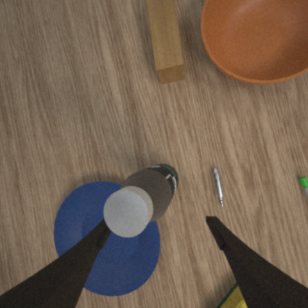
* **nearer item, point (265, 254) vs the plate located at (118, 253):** Point (265, 254).
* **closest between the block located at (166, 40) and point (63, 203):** The block located at (166, 40).
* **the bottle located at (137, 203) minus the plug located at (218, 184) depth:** -0.119 metres.
